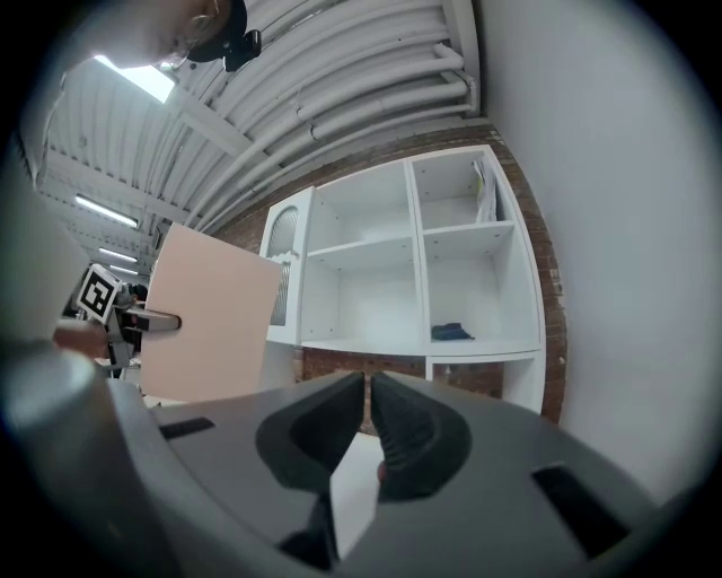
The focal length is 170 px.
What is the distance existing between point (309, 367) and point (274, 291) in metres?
0.719

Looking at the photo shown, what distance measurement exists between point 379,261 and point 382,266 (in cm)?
6.4

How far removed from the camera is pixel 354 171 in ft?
3.428

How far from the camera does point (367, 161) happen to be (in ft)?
3.352

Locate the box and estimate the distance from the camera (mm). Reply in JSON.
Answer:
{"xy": [208, 316], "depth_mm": 222}

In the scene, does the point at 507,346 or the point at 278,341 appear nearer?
the point at 507,346

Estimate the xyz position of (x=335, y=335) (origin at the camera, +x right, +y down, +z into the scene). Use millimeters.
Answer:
(-125, 212, 717)

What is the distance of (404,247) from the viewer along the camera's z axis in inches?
20.98

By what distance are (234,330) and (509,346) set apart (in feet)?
1.879

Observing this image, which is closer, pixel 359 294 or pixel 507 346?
pixel 507 346

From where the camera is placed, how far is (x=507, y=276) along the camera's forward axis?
43.7cm

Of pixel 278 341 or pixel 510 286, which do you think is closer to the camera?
pixel 510 286

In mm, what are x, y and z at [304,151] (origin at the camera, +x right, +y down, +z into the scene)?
(-472, -1057, 1085)

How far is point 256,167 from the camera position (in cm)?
111.2

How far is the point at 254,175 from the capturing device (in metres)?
1.161

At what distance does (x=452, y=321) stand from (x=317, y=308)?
50.8 centimetres

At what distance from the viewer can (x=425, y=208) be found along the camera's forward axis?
2.328 feet

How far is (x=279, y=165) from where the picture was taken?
3.936 ft
